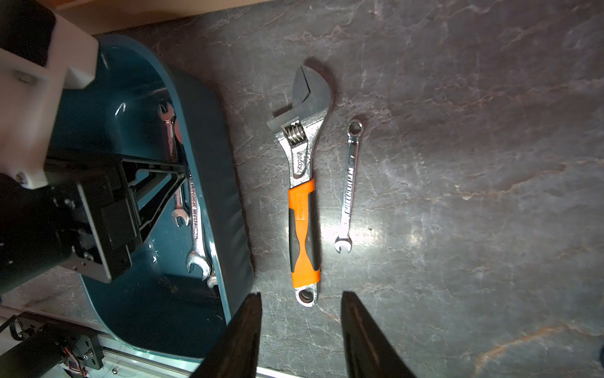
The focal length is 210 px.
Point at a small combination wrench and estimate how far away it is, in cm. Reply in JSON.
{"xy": [343, 243], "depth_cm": 19.5}
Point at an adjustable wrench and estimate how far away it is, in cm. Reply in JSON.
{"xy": [296, 126], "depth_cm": 17.1}
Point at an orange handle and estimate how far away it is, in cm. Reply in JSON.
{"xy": [305, 261], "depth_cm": 19.7}
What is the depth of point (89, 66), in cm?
13.4
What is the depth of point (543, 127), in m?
0.140
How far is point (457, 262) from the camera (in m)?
0.175
